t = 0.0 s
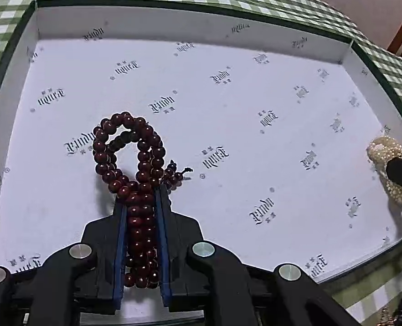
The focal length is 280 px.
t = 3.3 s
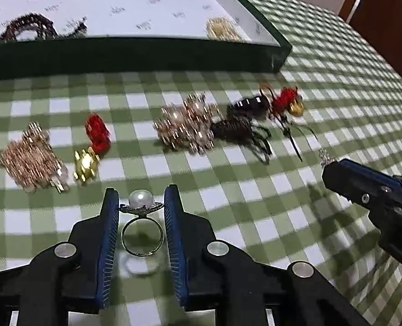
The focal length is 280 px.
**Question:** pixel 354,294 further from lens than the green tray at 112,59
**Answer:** No

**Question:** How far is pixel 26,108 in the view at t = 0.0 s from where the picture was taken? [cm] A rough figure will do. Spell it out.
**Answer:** Fourteen centimetres

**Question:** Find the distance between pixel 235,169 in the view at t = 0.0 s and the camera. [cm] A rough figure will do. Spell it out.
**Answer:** Seventeen centimetres

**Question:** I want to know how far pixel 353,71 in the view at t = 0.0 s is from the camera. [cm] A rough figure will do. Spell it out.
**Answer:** Twenty-eight centimetres

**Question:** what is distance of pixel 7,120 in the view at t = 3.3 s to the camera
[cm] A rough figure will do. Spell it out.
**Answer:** Fifteen centimetres

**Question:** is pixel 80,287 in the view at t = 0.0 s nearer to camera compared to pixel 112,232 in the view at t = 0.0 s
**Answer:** Yes

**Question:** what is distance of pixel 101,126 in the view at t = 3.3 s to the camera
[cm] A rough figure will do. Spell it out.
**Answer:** Sixteen centimetres

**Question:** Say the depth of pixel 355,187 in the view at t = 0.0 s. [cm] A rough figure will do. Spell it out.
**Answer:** Nineteen centimetres

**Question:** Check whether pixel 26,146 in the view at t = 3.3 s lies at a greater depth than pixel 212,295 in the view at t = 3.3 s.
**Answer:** Yes

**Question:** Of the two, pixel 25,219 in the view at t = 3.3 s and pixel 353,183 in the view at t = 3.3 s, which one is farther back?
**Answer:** Pixel 353,183 in the view at t = 3.3 s

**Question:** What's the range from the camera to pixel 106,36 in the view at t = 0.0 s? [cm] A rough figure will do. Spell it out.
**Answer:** Twenty centimetres

